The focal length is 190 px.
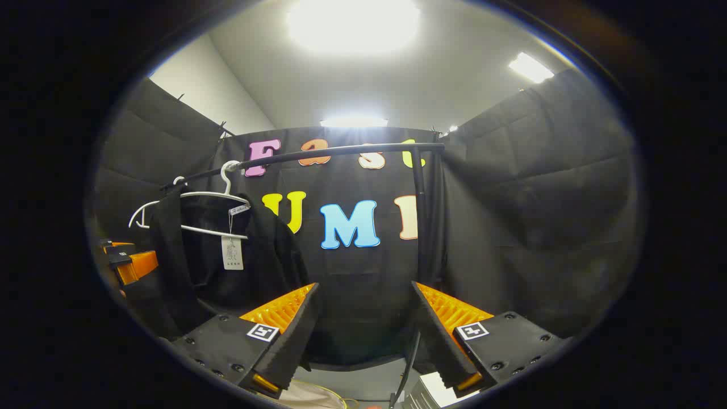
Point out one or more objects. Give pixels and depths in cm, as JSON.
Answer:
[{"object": "jacket", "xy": [250, 255], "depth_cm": 35.1}]

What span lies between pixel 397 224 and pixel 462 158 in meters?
0.608

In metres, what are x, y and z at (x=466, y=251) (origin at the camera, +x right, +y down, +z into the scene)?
(0.538, 0.259, 0.832)

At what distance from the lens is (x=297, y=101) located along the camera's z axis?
84.23 inches

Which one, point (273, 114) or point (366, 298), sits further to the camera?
point (273, 114)

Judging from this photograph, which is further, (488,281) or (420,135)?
(420,135)

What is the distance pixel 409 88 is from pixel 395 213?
221.1cm

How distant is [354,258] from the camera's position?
97.6 centimetres

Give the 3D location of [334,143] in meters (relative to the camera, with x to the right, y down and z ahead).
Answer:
(-0.215, -0.526, 1.201)

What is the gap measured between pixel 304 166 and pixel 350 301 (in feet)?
3.231

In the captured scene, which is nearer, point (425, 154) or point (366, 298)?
point (366, 298)

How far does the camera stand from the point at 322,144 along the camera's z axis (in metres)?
1.192

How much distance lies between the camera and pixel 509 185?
2.100 feet

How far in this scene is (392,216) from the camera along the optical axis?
1048 millimetres

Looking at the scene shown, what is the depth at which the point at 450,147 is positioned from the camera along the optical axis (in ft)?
3.469

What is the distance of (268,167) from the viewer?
109.8 centimetres

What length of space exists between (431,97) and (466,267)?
2650mm

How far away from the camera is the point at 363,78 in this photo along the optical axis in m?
1.808
